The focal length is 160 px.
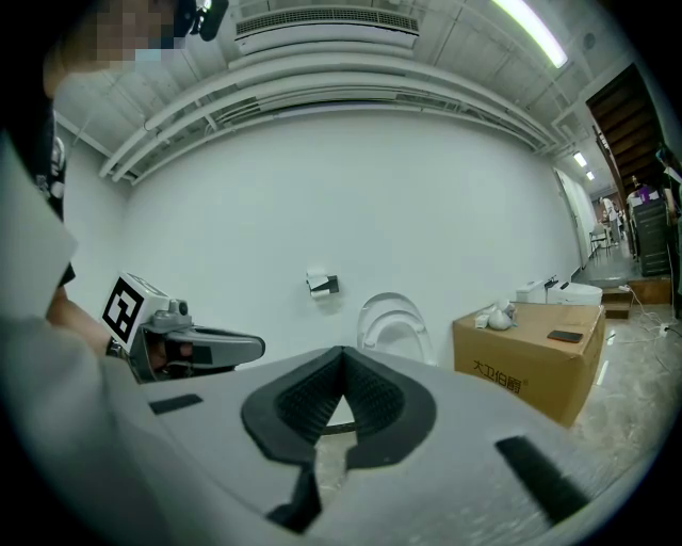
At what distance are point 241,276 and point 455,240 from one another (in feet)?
4.982

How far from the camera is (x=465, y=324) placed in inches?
33.60

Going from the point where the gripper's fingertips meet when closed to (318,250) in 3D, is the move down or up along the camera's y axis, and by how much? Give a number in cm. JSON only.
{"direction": "up", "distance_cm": 16.0}

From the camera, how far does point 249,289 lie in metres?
0.934

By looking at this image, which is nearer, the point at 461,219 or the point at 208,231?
the point at 208,231

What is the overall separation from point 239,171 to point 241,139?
15.52 inches

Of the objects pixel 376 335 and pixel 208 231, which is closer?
pixel 376 335

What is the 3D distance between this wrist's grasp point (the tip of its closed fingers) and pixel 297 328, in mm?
922

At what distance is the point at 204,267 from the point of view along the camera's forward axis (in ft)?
3.045

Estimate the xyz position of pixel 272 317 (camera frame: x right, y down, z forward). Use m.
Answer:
(-0.441, 0.309, 0.924)

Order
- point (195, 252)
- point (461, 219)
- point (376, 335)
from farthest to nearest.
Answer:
point (461, 219) > point (195, 252) > point (376, 335)

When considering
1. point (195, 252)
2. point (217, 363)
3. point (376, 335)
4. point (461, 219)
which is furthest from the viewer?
point (461, 219)

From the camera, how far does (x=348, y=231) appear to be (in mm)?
1009

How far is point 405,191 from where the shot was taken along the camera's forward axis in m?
1.068

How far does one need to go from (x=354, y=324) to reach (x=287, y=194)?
963 millimetres

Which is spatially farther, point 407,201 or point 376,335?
point 407,201

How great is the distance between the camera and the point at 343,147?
1.085m

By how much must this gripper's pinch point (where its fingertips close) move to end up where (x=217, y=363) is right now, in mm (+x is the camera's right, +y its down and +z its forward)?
(-116, 41, 14)

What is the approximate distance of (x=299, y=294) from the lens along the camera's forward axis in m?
0.949

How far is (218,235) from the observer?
3.145 feet

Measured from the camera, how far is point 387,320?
68.2 centimetres

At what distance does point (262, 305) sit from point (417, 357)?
36.78 inches

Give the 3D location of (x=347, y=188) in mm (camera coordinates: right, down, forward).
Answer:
(30, -544, 1043)

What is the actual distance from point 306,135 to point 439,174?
1139 mm

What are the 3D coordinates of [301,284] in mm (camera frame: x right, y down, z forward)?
(-259, 103, 957)

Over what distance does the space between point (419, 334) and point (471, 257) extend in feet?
2.714

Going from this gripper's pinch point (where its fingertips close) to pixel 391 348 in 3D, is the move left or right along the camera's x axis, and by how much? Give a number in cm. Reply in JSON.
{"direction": "right", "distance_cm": 24.4}
